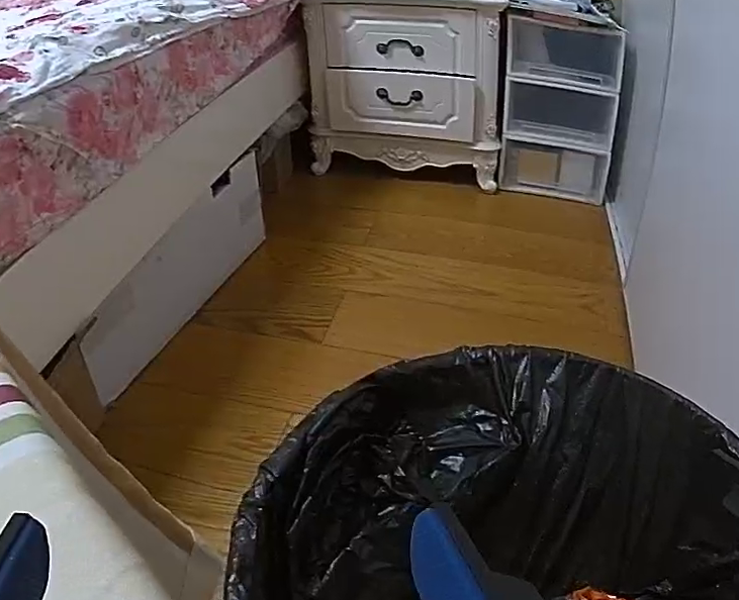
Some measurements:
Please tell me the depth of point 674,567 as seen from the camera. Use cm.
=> Roughly 29.9 cm from the viewpoint.
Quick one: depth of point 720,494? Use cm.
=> Estimated at 28.4 cm.
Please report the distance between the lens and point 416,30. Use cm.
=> The camera is 151.8 cm from point 416,30.
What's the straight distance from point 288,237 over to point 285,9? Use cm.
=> My estimate is 57.8 cm.
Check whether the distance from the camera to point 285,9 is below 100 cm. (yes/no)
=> No.
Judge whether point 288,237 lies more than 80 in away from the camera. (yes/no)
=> No.
